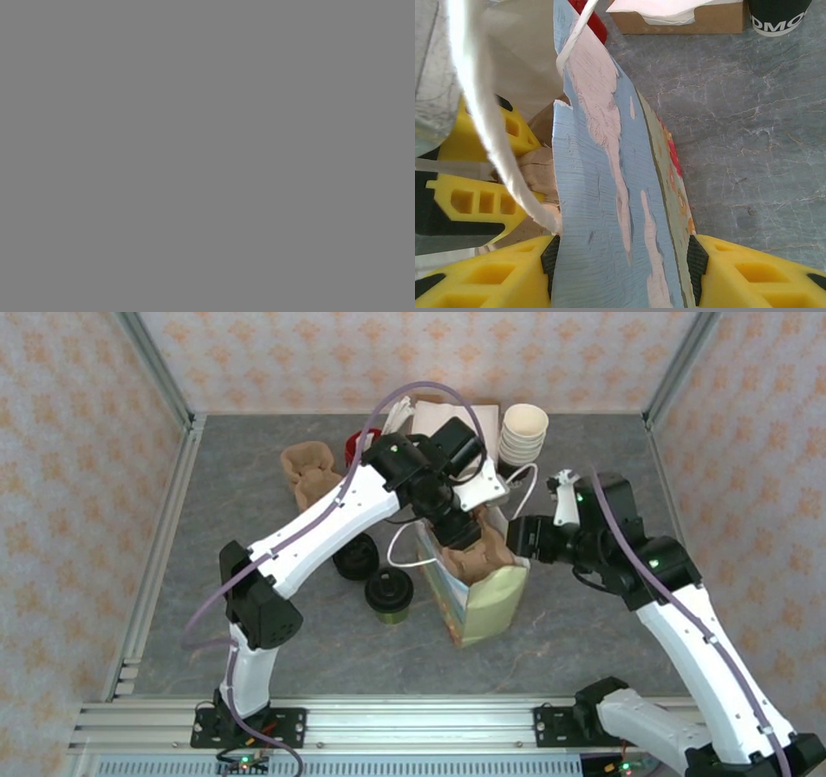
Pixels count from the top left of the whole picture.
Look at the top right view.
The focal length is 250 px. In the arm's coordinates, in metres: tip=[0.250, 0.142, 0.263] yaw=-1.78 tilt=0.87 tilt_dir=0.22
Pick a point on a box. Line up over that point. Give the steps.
Box: pixel (672, 15)
Where the gripper would land: (712, 236)
Error right in the image ≈ -0.016 m
Error up in the image ≈ 0.303 m
Image right, in the arm's axes = (cos(yaw), sin(yaw)) = (cos(-1.78), sin(-1.78)) = (-0.208, -0.978)
Image up, in the arm's axes = (-sin(yaw), cos(yaw)) = (0.978, -0.208)
Move = error right × image right + error up × image up = -0.016 × (-0.208, -0.978) + 0.303 × (0.978, -0.208) = (0.300, -0.047) m
Target = tip + move = (0.250, 0.142) + (0.300, -0.047) = (0.550, 0.095) m
Distance to move = √(0.300² + (-0.047)²) = 0.304 m
Lined up to begin with (within 0.02 m)? 0.304 ≥ 0.02, so no
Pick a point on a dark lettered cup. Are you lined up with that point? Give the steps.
Dark lettered cup: pixel (778, 15)
Where the gripper would land: (712, 236)
Error right in the image ≈ 0.108 m
Error up in the image ≈ 0.252 m
Image right, in the arm's axes = (cos(yaw), sin(yaw)) = (cos(-1.78), sin(-1.78)) = (-0.208, -0.978)
Image up, in the arm's axes = (-sin(yaw), cos(yaw)) = (0.978, -0.208)
Move = error right × image right + error up × image up = 0.108 × (-0.208, -0.978) + 0.252 × (0.978, -0.208) = (0.224, -0.158) m
Target = tip + move = (0.250, 0.142) + (0.224, -0.158) = (0.474, -0.016) m
Distance to move = √(0.224² + (-0.158)²) = 0.274 m
Lined up (within 0.02 m)? 0.274 ≥ 0.02, so no
